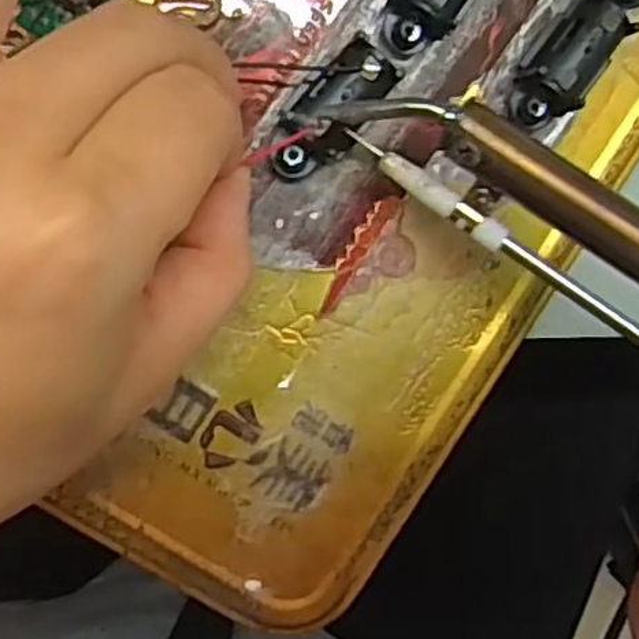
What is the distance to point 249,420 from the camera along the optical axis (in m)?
0.21

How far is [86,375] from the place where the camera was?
0.480ft

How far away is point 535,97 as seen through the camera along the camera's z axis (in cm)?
21.0

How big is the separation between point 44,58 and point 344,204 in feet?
0.28

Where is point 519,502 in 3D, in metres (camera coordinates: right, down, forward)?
(0.089, 0.082, 0.405)

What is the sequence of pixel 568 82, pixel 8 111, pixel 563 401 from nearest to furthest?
pixel 8 111
pixel 568 82
pixel 563 401

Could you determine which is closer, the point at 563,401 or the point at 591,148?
the point at 591,148

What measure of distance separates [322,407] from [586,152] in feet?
0.30

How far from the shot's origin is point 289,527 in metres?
0.22

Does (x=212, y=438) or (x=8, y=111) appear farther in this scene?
(x=212, y=438)

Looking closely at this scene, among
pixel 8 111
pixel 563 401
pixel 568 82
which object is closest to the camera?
pixel 8 111

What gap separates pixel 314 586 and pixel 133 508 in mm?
48

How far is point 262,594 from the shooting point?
0.22 metres

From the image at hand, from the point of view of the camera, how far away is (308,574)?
0.22 meters

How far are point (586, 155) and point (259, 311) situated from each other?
0.09 meters

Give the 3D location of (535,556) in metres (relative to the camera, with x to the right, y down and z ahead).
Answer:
(0.095, 0.104, 0.401)

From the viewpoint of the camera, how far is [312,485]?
0.714 feet

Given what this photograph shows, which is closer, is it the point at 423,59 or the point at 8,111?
the point at 8,111

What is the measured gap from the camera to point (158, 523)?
21.3cm

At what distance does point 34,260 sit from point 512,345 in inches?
5.19

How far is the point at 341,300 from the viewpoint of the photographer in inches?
8.40

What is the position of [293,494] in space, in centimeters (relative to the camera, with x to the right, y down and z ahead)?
(-0.6, 4.1, 21.7)

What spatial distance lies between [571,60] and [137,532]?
149 mm
